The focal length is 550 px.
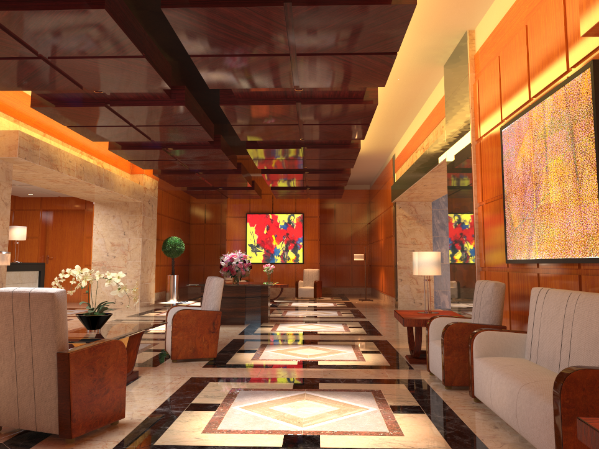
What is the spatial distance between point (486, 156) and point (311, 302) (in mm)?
10552

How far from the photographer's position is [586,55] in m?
4.13

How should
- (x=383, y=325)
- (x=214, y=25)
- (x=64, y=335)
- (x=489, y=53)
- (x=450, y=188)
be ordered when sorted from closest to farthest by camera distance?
(x=64, y=335) → (x=214, y=25) → (x=489, y=53) → (x=450, y=188) → (x=383, y=325)

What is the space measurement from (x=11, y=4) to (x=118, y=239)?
405 inches

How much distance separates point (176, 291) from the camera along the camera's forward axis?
54.2ft

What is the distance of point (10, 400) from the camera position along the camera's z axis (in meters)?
3.62

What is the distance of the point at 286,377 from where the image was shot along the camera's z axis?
5552 millimetres

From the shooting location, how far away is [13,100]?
8.80m

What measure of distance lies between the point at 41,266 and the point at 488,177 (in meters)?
10.6

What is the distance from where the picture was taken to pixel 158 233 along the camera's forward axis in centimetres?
1702

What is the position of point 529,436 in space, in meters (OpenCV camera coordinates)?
(1.35, 1.25, 3.31)

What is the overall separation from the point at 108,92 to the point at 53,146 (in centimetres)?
289

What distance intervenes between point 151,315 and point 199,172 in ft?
11.7

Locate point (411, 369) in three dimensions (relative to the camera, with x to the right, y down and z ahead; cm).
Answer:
(119, 155, 596)

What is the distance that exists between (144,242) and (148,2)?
9176 mm

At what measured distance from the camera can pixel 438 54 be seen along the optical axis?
8008 millimetres

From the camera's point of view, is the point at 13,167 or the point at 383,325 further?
the point at 383,325

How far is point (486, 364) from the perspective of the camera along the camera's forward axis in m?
4.25

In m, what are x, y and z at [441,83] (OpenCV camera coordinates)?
(2.36, -2.34, 9.07)

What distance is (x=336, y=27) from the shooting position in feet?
16.4

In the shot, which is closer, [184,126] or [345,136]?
[184,126]

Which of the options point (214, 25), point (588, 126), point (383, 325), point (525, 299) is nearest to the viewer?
point (588, 126)

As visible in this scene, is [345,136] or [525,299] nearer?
[525,299]
